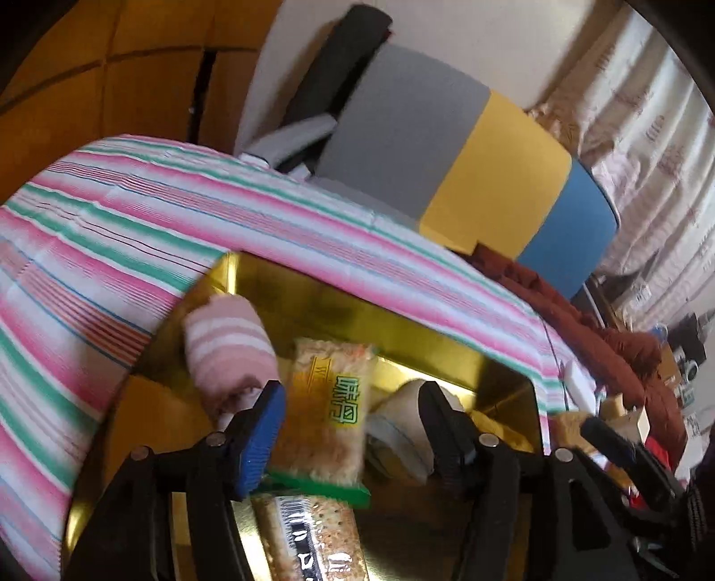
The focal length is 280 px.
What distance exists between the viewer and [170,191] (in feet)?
0.820

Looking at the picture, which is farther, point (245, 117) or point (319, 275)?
point (245, 117)

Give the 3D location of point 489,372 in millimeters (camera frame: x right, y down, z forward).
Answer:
(119, 52, 211)

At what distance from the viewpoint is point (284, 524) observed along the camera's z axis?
4.17 inches

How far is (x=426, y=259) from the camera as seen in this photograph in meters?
0.343

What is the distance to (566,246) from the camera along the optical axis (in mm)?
772

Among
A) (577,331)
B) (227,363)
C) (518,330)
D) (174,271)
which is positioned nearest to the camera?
(227,363)

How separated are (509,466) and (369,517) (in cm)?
12.5

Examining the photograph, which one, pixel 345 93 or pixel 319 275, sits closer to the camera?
pixel 319 275

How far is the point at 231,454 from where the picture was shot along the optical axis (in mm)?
69

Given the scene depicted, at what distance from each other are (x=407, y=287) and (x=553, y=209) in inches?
32.68

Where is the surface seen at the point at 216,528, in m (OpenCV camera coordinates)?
(-0.030, 0.048, 0.042)

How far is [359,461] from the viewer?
0.133m

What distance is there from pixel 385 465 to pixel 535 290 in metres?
0.541

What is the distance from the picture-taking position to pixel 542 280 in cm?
50.0

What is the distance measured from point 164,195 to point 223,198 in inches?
3.00

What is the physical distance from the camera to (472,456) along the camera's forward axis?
0.069 metres

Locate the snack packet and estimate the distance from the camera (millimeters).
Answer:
(329,418), 145 millimeters
